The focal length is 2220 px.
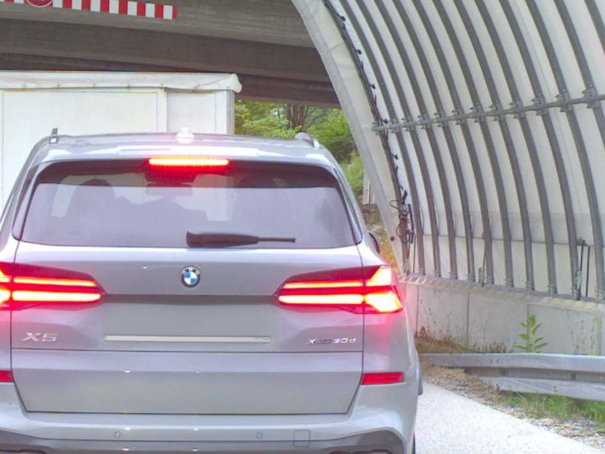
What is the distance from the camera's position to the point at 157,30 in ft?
154

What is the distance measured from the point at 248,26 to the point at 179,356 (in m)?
33.7

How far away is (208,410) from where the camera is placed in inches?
336

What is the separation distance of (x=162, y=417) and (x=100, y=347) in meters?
0.36

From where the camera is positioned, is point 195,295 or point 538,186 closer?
point 195,295

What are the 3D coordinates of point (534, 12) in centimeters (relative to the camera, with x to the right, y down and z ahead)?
(212, -194, 2026)

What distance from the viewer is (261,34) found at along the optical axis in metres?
43.0

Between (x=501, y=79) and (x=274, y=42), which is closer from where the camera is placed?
(x=501, y=79)

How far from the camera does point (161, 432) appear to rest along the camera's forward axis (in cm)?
856

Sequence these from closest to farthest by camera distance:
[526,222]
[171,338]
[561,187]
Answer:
[171,338]
[561,187]
[526,222]

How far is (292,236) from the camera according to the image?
8.86 metres

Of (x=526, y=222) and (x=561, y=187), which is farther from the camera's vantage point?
(x=526, y=222)

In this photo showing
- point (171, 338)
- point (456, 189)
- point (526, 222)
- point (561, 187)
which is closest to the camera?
point (171, 338)

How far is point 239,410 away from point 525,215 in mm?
14274

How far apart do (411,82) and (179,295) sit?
17345 mm

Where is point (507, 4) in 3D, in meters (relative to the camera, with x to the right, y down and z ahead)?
(1.94, -2.08, 21.02)

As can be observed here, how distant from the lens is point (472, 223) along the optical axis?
2466 centimetres

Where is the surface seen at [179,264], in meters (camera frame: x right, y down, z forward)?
(-0.47, 0.14, 8.56)

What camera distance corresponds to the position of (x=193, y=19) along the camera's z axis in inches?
1616

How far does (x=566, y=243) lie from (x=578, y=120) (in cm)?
146

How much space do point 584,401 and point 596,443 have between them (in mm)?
2347

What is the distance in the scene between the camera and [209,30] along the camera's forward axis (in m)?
42.3

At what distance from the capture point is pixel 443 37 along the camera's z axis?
23670mm
